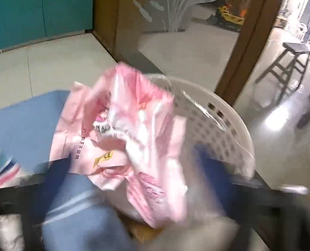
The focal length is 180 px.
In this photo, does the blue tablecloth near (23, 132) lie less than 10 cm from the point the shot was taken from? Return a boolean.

false

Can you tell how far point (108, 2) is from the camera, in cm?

101.9 cm

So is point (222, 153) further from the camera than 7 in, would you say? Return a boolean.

true

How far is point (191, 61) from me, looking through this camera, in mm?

682 mm

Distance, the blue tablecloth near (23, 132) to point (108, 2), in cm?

114.4 cm

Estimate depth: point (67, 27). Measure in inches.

47.5 in

